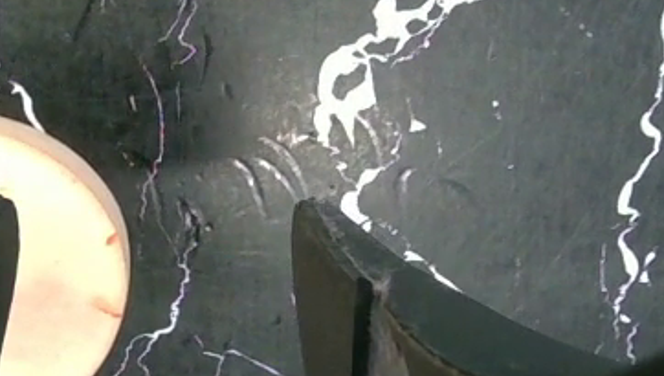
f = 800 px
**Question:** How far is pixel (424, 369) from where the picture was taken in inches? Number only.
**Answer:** 2.9

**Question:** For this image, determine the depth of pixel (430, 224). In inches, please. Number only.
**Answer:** 9.2

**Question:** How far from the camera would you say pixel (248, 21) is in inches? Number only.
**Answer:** 8.0

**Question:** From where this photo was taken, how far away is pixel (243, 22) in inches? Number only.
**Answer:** 8.0

